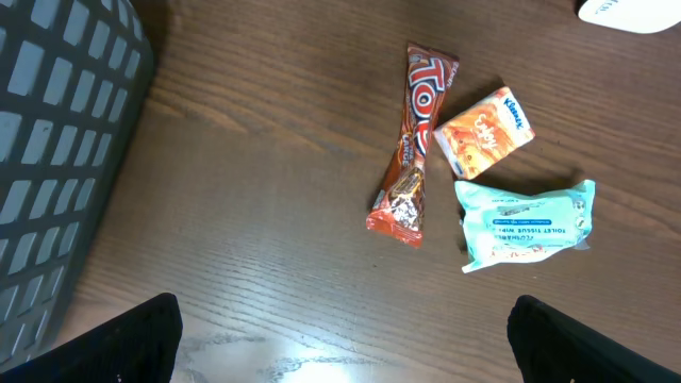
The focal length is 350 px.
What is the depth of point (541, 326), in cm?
8.0
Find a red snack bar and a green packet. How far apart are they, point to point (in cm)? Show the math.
Red snack bar: at (396, 216), depth ~ 30.1 cm
Green packet: at (521, 227), depth ~ 28.8 cm
Difference across the image ~ 10.4 cm
Depth difference = 30.1 - 28.8 = 1.3 cm
Straight-line distance = sqrt(difference across the image**2 + depth difference**2) = sqrt(10.4**2 + 1.3**2) = 10.5 cm
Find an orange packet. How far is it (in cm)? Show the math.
Location: (479, 137)
Edges: (447, 158), (521, 111)
Size in pixels = sqrt((521 - 447)**2 + (158 - 111)**2) = 88 px
Real size ~ 7.5 cm
Distance from the camera = focal length * real size / size in pixels = 350 * 7.5 / 88 = 29.8 cm
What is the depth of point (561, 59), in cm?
33.0
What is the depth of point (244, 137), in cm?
31.8
